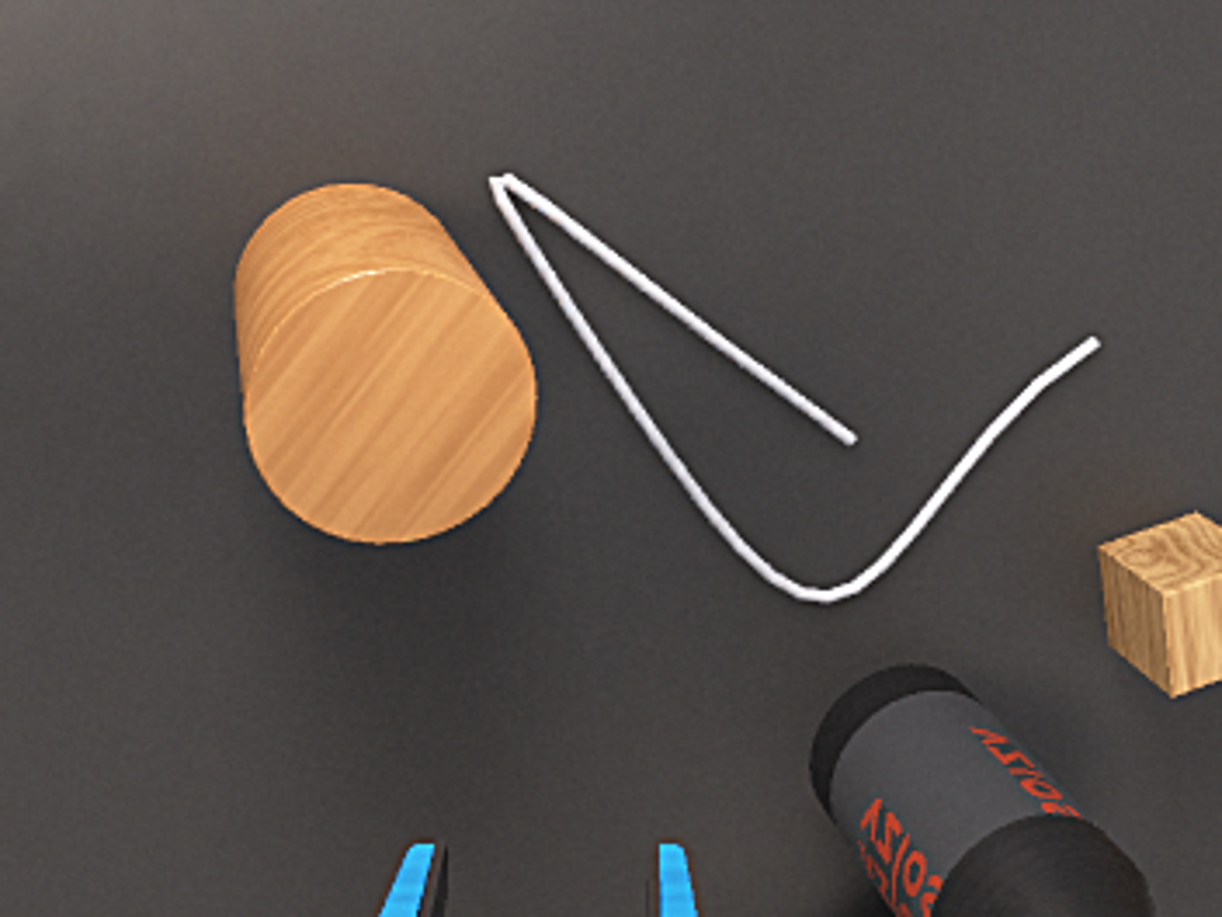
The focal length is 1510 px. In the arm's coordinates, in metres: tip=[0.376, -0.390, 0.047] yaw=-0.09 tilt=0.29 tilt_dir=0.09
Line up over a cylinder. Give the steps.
Cylinder: at (376, 369)
Going straight down, the gripper lands at: (391, 429)
Gap right in the image ≈ -0.002 m
Gap up in the image ≈ 0.012 m
Image right, in the arm's axes = (cos(yaw), sin(yaw)) = (cos(-0.09), sin(-0.09)) = (0.996, -0.090)
Image up, in the arm's axes = (-sin(yaw), cos(yaw)) = (0.090, 0.996)
Move = gap right × image right + gap up × image up = -0.002 × (0.996, -0.090) + 0.012 × (0.090, 0.996) = (-0.001, 0.012) m
Goal = tip + move = (0.376, -0.390) + (-0.001, 0.012) = (0.375, -0.378) m
Length of the move = √((-0.001)² + 0.012²) = 0.012 m
Lined up to begin with (within 0.02 m)? 0.012 < 0.02, so yes
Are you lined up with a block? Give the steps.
Block: at (1185, 602)
Going straight down, the gripper lands at: (391, 429)
Gap right in the image ≈ 0.211 m
Gap up in the image ≈ -0.087 m
Image right, in the arm's axes = (cos(yaw), sin(yaw)) = (cos(-0.09), sin(-0.09)) = (0.996, -0.090)
Image up, in the arm's axes = (-sin(yaw), cos(yaw)) = (0.090, 0.996)
Move = gap right × image right + gap up × image up = 0.211 × (0.996, -0.090) + (-0.087) × (0.090, 0.996) = (0.202, -0.106) m
Goal = tip + move = (0.376, -0.390) + (0.202, -0.106) = (0.578, -0.496) m
Length of the move = √(0.202² + (-0.106)²) = 0.228 m
Lined up (within 0.02 m)? 0.228 ≥ 0.02, so no
